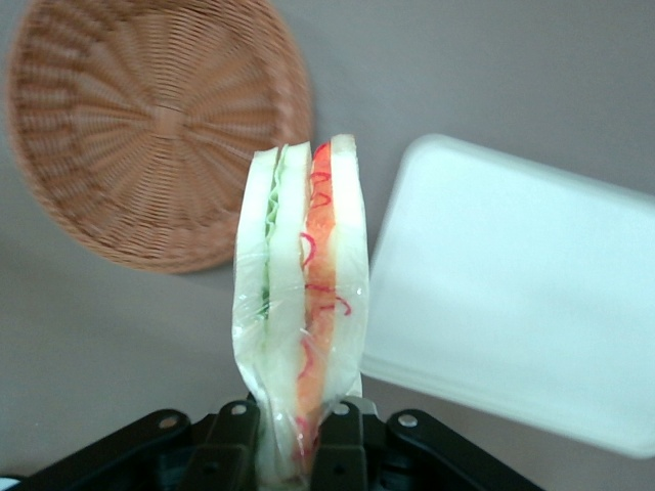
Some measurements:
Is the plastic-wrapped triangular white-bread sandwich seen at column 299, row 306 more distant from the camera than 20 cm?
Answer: no
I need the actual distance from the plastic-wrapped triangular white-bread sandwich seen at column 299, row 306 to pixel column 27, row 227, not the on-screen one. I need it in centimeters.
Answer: 46.3 cm
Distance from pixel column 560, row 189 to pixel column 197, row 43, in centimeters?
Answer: 39.3 cm
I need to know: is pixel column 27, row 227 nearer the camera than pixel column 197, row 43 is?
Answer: no
